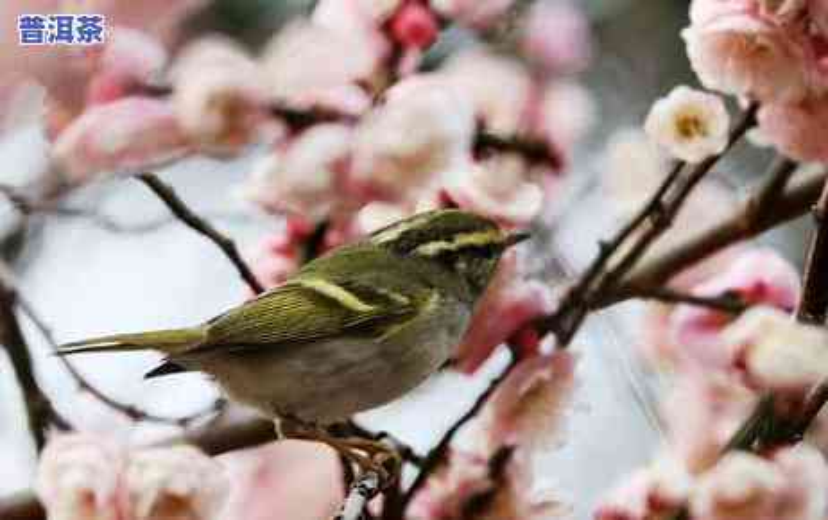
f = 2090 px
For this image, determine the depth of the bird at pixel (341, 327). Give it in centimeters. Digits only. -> 40
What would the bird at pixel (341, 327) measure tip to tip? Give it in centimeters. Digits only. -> 9
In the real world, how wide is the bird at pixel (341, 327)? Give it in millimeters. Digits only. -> 43
